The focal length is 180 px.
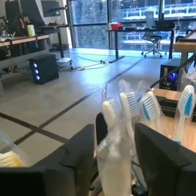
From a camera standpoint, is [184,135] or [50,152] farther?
[50,152]

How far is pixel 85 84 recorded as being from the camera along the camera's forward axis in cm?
317.4

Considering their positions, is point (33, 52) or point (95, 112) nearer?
point (95, 112)

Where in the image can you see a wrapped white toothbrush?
(112,142)

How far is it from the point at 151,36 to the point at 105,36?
1.296 m

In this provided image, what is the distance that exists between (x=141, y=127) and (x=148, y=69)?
11.967 ft

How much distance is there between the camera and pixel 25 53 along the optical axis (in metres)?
3.319

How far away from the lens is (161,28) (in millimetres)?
3683

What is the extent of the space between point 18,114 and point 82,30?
3.631 meters

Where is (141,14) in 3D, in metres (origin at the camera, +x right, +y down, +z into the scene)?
(1.031, -1.989, 4.183)

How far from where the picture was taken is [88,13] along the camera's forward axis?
4899 mm

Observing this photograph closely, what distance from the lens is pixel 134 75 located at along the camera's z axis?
332.5 cm

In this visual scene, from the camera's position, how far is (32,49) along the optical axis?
11.195 feet

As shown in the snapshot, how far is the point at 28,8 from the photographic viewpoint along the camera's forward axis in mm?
3402

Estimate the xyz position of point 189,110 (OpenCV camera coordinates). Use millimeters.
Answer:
(90, 12, 171)

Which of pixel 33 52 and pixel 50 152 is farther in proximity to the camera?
pixel 33 52

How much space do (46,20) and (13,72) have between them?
1.427 meters

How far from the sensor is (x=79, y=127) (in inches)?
78.02
